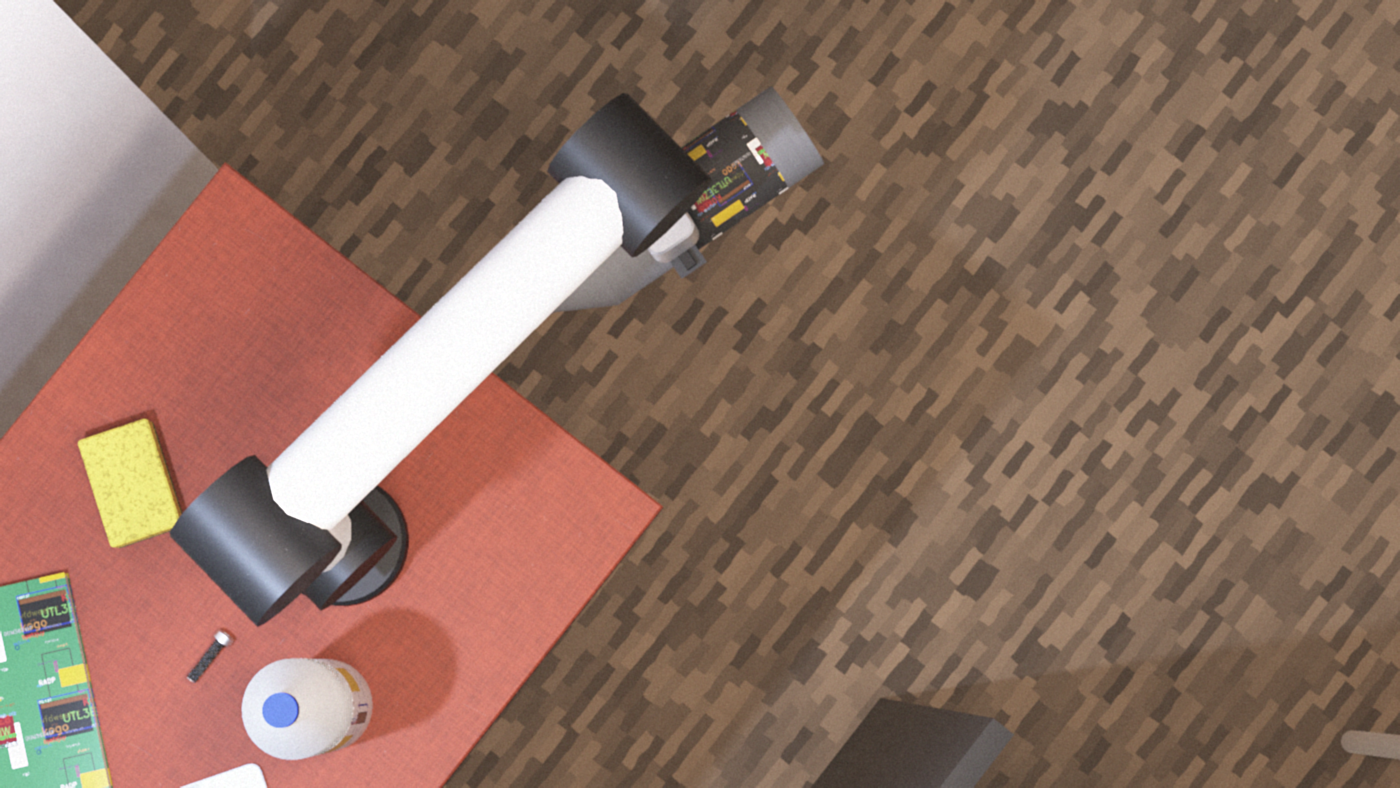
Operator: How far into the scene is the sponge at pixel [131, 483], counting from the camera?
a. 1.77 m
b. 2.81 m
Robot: b.
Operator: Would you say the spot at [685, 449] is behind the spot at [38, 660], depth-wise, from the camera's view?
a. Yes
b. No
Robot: a.
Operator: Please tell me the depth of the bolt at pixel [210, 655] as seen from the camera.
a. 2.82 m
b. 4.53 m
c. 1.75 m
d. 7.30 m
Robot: a.
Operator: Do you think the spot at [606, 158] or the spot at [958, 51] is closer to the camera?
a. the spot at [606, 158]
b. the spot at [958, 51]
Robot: a.
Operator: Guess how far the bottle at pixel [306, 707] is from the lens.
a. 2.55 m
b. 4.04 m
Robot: a.
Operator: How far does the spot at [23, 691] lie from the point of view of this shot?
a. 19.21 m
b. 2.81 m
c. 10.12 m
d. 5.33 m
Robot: b.
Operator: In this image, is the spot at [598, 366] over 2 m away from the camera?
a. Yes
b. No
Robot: a.
